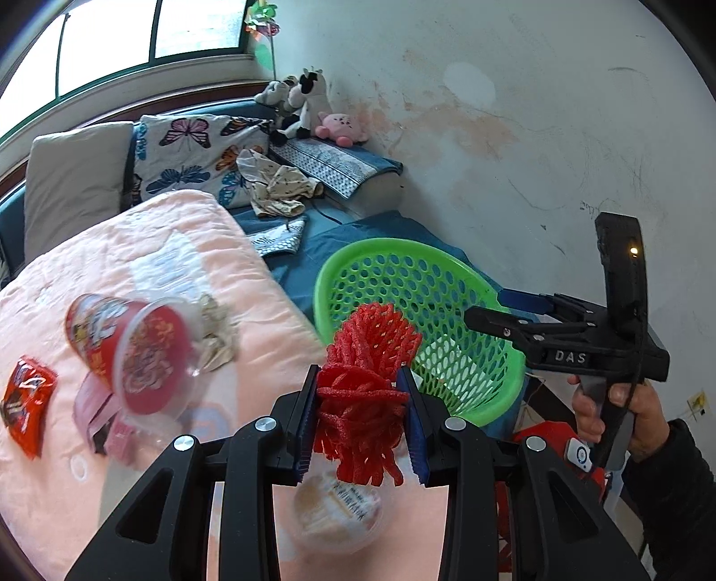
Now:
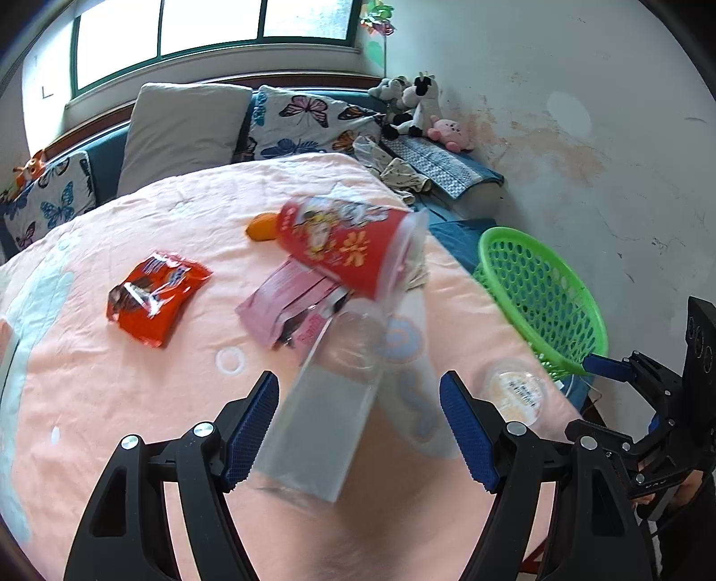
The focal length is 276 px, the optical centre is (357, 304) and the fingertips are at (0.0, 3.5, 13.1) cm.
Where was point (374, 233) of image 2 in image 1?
[105, 353]
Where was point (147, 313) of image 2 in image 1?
[21, 428]
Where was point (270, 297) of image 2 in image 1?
[80, 411]
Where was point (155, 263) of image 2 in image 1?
[20, 372]
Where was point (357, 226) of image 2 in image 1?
[95, 345]
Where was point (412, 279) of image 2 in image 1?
[208, 361]
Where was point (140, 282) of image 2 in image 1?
[14, 394]
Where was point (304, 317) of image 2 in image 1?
[109, 428]
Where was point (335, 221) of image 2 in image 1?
[86, 337]
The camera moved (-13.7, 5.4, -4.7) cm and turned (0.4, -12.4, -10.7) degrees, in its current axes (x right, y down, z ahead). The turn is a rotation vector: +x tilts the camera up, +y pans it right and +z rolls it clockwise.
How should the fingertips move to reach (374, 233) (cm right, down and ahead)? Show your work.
Match in image 1: (105, 353)
Lens distortion: too large to triangulate
Depth by eye ≈ 18.5 cm
Right of the camera ≈ 1.2 cm
Down from the camera ≈ -4.9 cm
From the fingertips = (right, down, depth) - fingertips = (1.2, -4.9, 18.5) - (0.0, 3.5, 13.1) = (1.2, -8.4, 5.4) cm
If I closed now, would that point be between the fingertips? no
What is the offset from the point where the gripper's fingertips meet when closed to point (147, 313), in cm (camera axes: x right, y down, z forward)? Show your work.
Match in image 1: (21, 428)
Lens distortion: too large to triangulate
Depth by eye ≈ 19.6 cm
Right of the camera ≈ -18.8 cm
Down from the camera ≈ 0.9 cm
From the fingertips = (right, down, depth) - fingertips = (-18.8, 0.9, 19.6) - (0.0, 3.5, 13.1) = (-18.8, -2.6, 6.5) cm
If I closed now, would that point be between the fingertips? no
